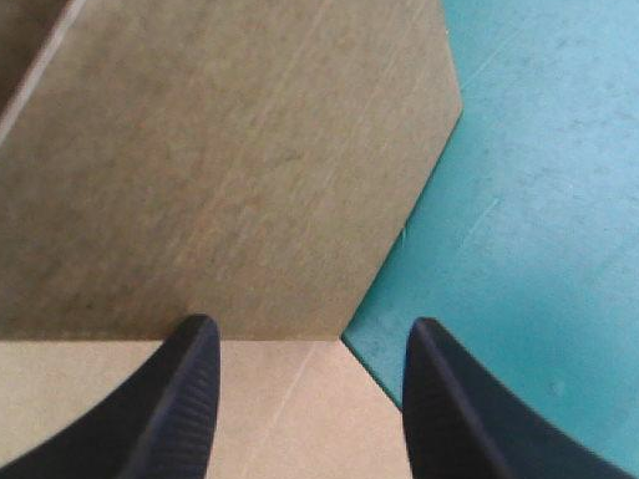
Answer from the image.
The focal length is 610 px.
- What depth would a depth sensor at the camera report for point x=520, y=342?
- 22.5 centimeters
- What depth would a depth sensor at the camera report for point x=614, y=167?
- 21.8 centimeters
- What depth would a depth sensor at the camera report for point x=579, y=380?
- 21.8 centimeters
